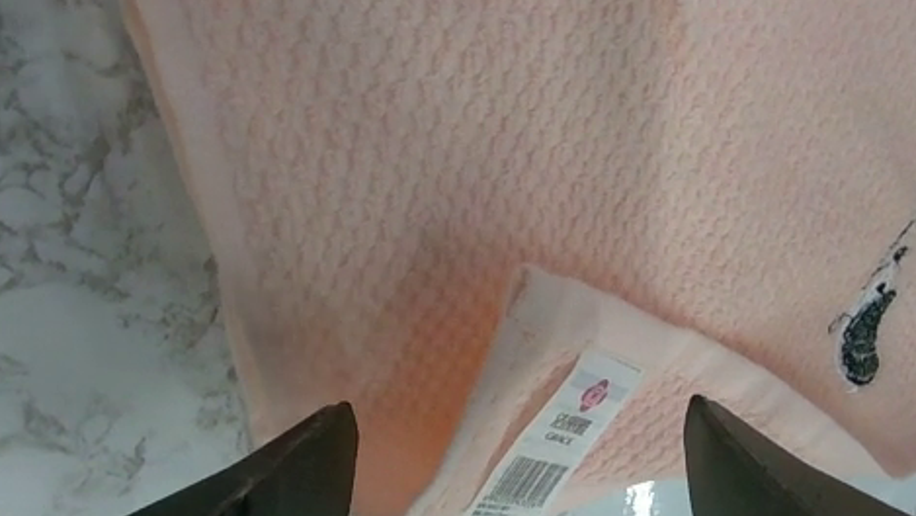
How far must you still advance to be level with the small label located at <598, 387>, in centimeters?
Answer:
approx. 2.2 cm
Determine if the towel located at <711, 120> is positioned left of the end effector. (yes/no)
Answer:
no
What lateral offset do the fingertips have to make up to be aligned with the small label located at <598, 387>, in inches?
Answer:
right 0.7 in
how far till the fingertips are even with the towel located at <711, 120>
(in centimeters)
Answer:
approx. 7.2 cm
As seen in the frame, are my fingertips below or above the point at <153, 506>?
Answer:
above
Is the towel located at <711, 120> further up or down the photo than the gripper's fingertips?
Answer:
up
